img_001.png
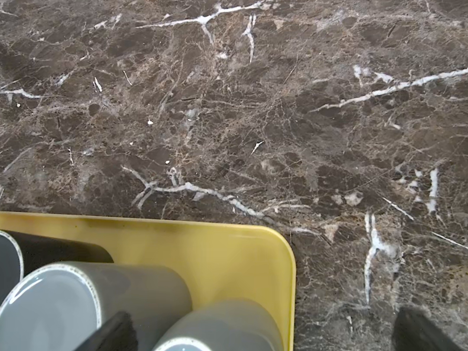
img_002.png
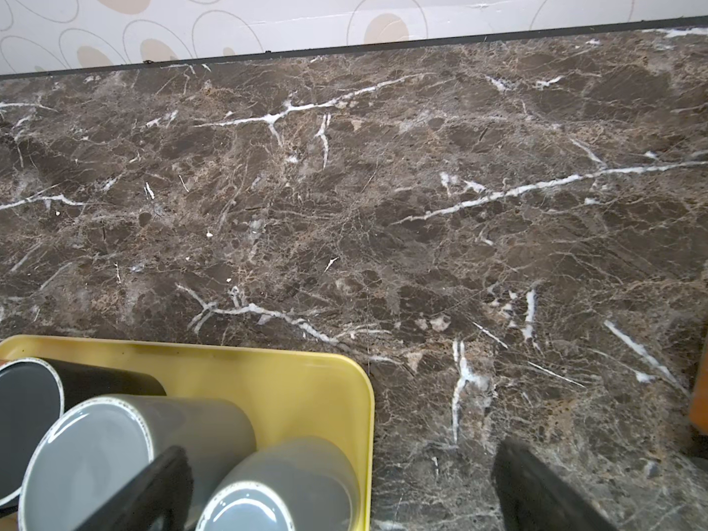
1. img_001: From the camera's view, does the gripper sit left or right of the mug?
right
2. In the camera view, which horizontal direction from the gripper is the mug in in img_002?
left
